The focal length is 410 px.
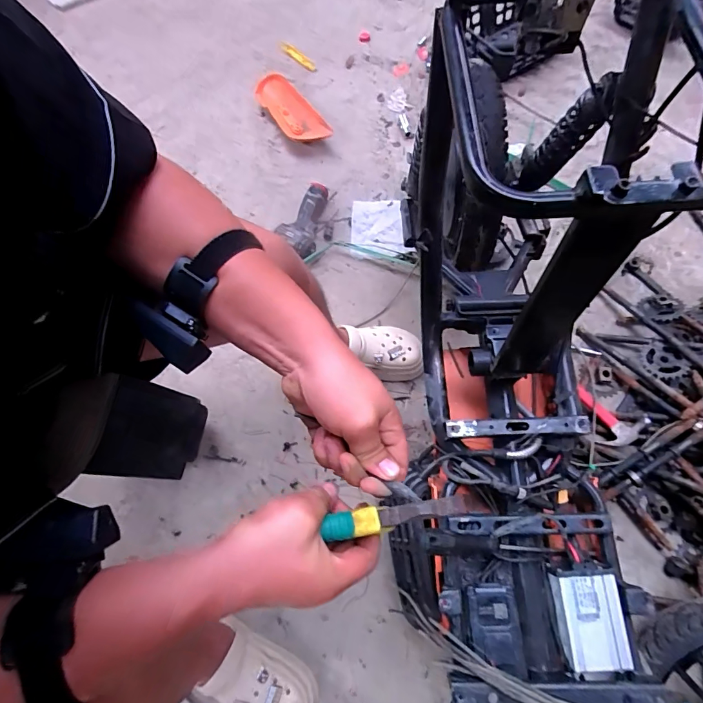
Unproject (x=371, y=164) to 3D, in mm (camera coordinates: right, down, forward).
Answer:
(55, -522, 1138)

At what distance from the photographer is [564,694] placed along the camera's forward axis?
0.446 meters

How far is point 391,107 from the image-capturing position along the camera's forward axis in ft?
3.878

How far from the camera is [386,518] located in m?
0.300

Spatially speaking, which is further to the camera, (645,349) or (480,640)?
(645,349)

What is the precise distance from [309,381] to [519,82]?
1336mm

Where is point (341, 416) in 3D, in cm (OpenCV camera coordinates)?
(-0.7, 4.7, 29.8)

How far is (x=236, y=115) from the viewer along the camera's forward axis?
1.232m

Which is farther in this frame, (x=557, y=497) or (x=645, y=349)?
(x=645, y=349)

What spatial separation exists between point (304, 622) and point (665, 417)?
2.643ft

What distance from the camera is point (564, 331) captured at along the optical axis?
17.96 inches

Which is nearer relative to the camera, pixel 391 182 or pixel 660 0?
pixel 660 0

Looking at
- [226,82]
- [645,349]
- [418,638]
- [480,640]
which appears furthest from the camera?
[226,82]

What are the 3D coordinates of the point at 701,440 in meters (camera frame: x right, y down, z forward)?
(0.654, 0.166, 0.760)

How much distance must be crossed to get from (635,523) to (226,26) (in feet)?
6.039

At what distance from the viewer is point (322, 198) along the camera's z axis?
1055mm

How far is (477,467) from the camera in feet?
1.853

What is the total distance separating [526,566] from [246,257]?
1.673 ft

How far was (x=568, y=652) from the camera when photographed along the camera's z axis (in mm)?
478

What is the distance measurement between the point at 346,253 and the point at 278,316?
0.748 m

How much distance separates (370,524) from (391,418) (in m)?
0.080

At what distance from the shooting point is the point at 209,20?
4.578 ft

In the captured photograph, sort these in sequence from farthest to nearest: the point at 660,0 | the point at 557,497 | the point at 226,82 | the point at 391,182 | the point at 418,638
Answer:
the point at 226,82 > the point at 391,182 > the point at 418,638 > the point at 557,497 > the point at 660,0
